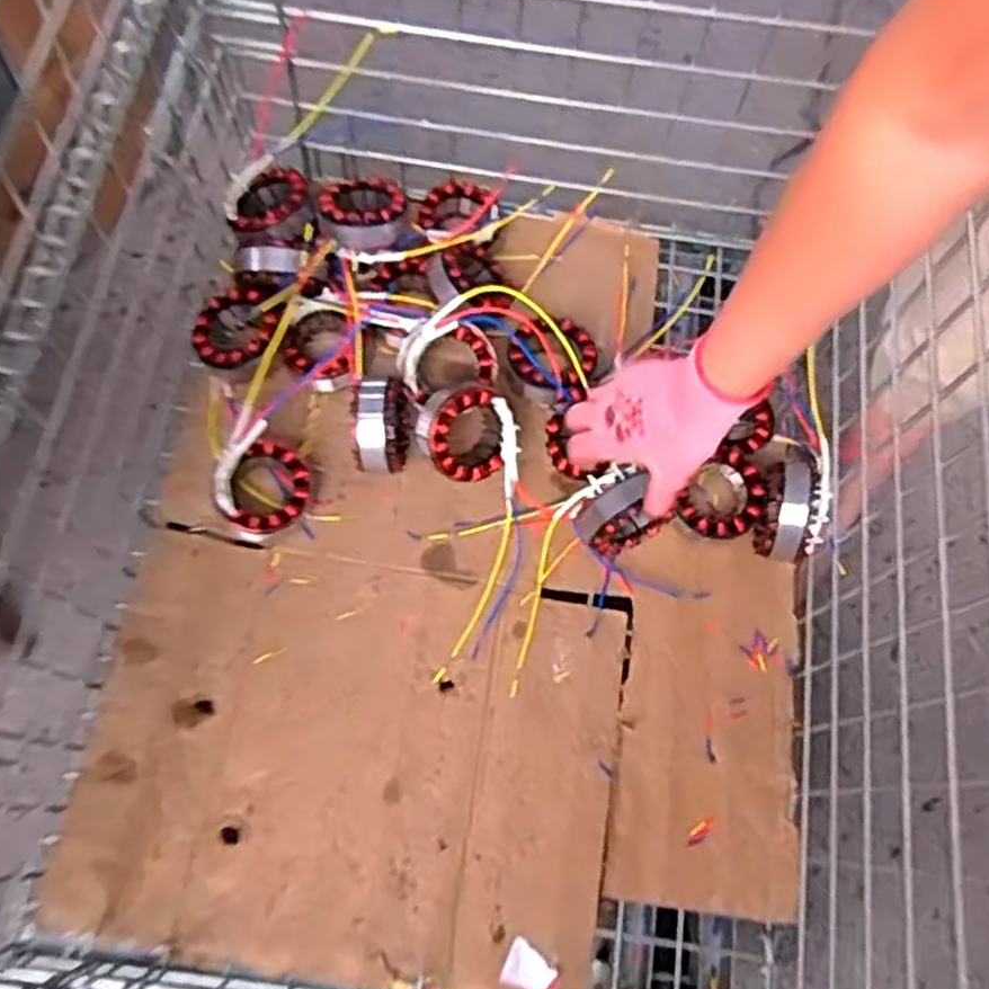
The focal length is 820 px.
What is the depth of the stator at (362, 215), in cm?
78.7
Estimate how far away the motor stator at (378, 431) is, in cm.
74.7
